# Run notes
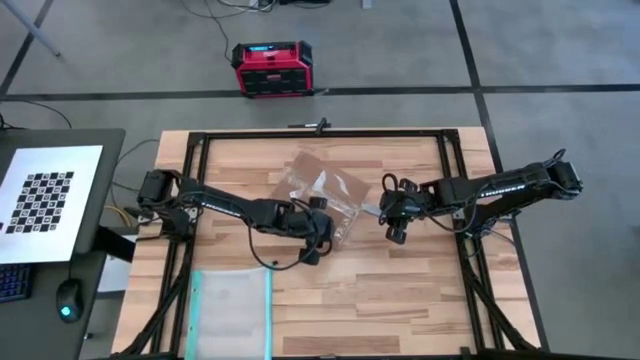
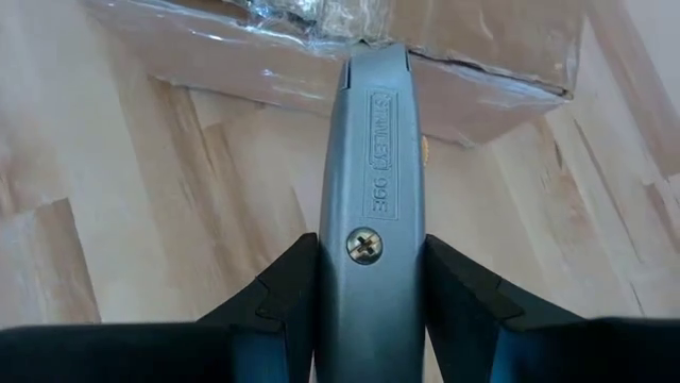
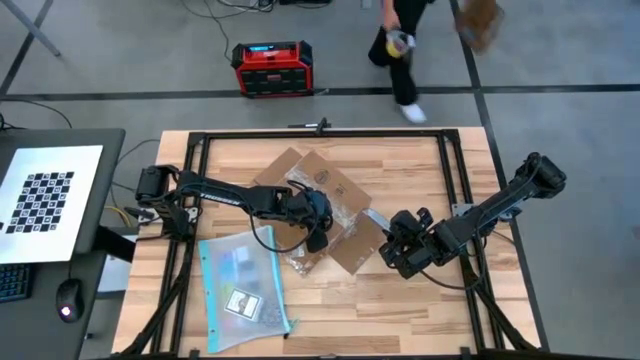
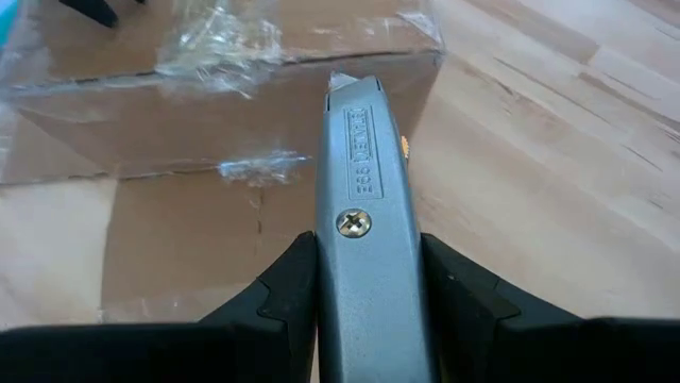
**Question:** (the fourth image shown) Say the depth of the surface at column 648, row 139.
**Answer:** 9.9 inches.

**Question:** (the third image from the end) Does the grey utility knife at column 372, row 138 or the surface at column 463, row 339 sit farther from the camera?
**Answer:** The grey utility knife at column 372, row 138.

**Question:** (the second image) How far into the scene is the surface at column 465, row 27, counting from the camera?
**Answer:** 5.9 inches.

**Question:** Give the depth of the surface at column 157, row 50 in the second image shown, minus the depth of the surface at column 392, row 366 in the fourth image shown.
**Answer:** 4.4 inches.

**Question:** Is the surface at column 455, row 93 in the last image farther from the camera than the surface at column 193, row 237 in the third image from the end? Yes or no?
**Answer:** Yes.

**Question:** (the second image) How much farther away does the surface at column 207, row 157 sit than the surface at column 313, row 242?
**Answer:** 4.8 inches.

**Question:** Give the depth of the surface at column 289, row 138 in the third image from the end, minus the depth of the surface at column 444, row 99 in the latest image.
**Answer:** -1.7 inches.

